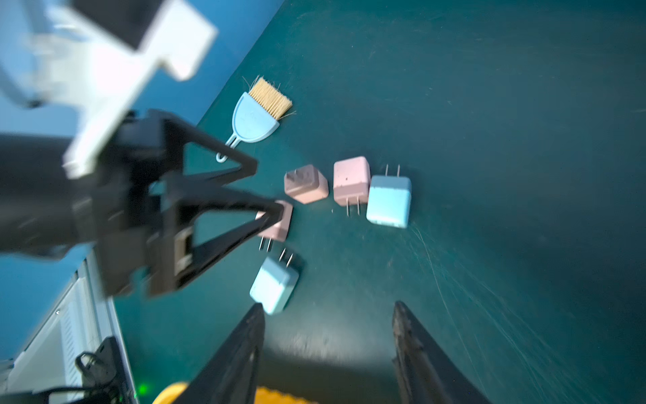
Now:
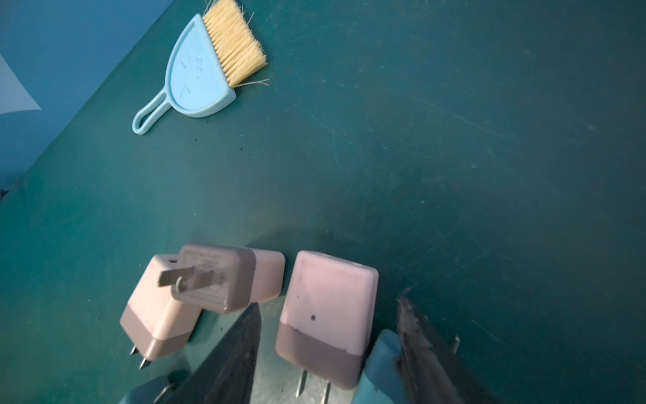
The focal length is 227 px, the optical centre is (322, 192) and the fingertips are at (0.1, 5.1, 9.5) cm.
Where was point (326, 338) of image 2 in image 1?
[353, 182]
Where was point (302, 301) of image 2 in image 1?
[341, 176]
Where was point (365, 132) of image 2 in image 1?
[349, 117]
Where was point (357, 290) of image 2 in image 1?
[360, 163]
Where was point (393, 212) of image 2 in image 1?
[369, 141]
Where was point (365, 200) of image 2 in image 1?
[356, 142]
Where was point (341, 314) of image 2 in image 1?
[356, 172]
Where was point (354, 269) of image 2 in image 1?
[357, 158]
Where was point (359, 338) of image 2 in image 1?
[366, 177]
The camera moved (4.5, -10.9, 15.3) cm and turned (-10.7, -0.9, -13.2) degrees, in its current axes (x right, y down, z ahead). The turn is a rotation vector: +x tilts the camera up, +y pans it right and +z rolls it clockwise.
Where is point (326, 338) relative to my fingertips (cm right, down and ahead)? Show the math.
Same point in image 1: (353, 182)
Lens distortion: small
Corrected for the turn = (353, 182) rotated by (10.7, 0.9, 13.2) degrees = (364, 147)
Parallax in y = 147 - 338 = -191 px
Pixels from centre = 147 - 192 = -45 px
Depth = (focal length * move down - pixels from centre * move ahead) / parallax = (227 * (-10.9) - (-45) * 15.3) / (-191) = (-2474.3 - (-688.5)) / (-191) = -1785.8 / (-191) = 9.3 cm
Right of the camera ≈ 0.2 cm
Down from the camera ≈ 5.6 cm
From the fingertips = (right, down, depth) - fingertips = (0.2, 5.6, 9.3) - (0.1, 5.1, 9.5) = (0.1, 0.5, -0.2) cm
Between the fingers? yes
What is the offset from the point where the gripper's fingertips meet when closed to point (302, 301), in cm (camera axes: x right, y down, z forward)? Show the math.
Same point in image 1: (341, 176)
Lens distortion: small
Corrected for the turn = (341, 176) rotated by (10.7, 0.9, 13.2) degrees = (353, 138)
Parallax in y = 138 - 301 = -163 px
Pixels from centre = 138 - 192 = -54 px
Depth = (focal length * move down - pixels from centre * move ahead) / parallax = (227 * (-10.9) - (-54) * 15.3) / (-163) = (-2474.3 - (-826.2)) / (-163) = -1648.1 / (-163) = 10.1 cm
Right of the camera ≈ -0.9 cm
Down from the camera ≈ 4.6 cm
From the fingertips = (right, down, depth) - fingertips = (-0.9, 4.6, 10.1) - (0.1, 5.1, 9.5) = (-1.0, -0.5, 0.6) cm
Between the fingers? maybe
